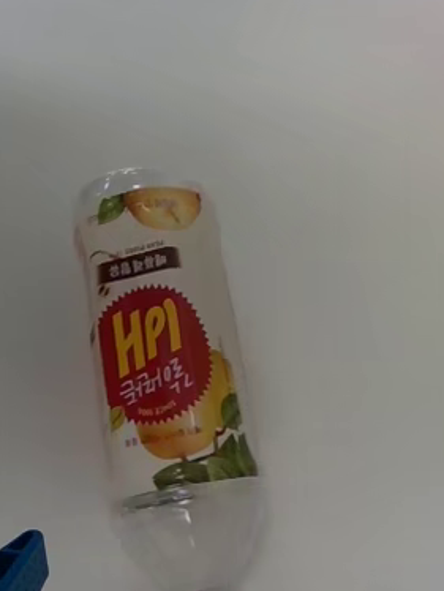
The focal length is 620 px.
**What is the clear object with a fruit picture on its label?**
A plastic drink bottle

**Measure the spot at x=354, y=56 to the bottle @ x=168, y=394, straight line. (Unit: mm)**
299 millimeters

**Please estimate how far the spot at x=52, y=378 lies from the spot at x=133, y=489. (Unit: mm)**
90 millimeters

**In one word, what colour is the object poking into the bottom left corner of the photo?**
Blue

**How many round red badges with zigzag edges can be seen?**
There is one round red badge.

**So how far away from us is the bottle @ x=168, y=394 in this picture in mm?**
248 millimeters

